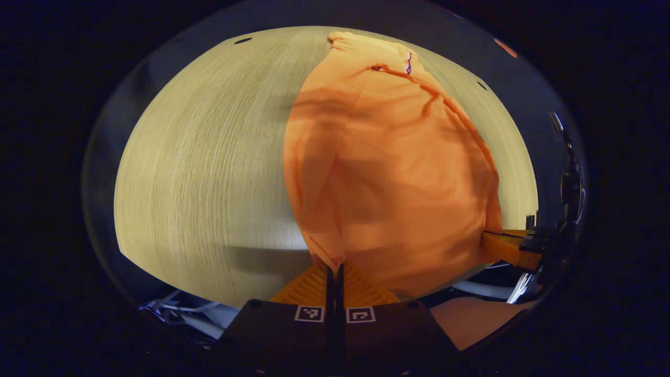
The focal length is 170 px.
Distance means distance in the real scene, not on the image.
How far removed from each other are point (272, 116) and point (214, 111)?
9.9 centimetres

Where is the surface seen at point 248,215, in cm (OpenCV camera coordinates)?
(-8.6, 2.6, 14.9)

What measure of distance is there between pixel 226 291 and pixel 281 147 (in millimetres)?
200

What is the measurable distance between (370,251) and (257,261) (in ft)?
0.38

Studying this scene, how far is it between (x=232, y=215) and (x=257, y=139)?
3.79 inches

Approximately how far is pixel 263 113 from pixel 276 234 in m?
0.16

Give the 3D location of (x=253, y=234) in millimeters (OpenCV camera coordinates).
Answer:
(-81, 47, 147)

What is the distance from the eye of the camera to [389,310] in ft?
0.21

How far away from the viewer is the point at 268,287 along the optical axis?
0.455ft

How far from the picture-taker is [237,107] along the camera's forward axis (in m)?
0.17

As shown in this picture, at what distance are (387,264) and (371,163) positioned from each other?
123 millimetres

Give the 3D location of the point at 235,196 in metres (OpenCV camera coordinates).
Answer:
(-0.102, 0.004, 0.150)

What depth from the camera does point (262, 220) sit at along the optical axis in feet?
0.49

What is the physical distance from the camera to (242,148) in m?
0.16

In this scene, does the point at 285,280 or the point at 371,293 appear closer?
the point at 371,293

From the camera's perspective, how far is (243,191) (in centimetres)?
15.2

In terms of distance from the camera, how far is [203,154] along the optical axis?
151 mm

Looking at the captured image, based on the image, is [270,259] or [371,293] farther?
[270,259]

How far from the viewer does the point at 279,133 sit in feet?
0.55

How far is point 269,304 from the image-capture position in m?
0.07
